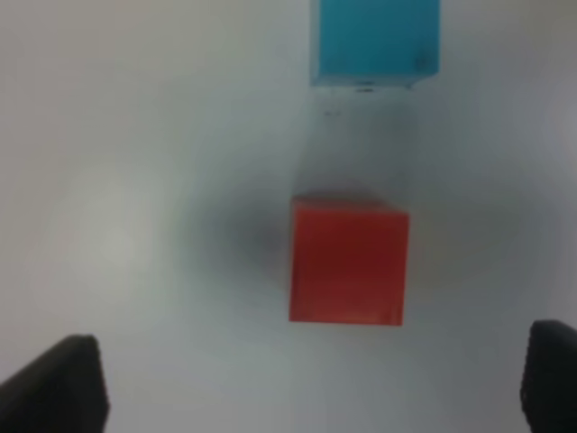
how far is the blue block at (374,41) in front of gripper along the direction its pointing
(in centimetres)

About 8.0 cm

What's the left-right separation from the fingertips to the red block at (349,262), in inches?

Right: 0.6 in

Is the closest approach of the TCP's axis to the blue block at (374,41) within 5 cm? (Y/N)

N

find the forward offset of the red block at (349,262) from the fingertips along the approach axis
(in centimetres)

About 6.0 cm

